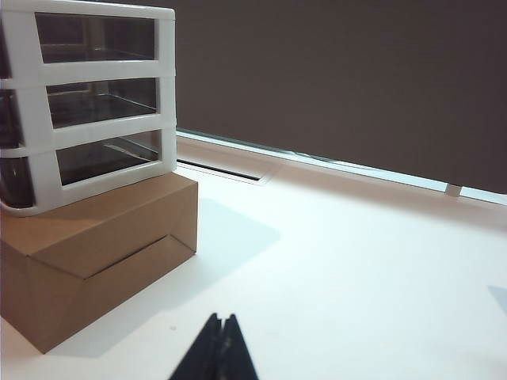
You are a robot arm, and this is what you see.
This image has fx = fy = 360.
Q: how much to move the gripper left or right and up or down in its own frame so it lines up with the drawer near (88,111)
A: left: 0.136 metres, down: 0.020 metres
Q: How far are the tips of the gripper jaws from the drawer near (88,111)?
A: about 0.263 metres
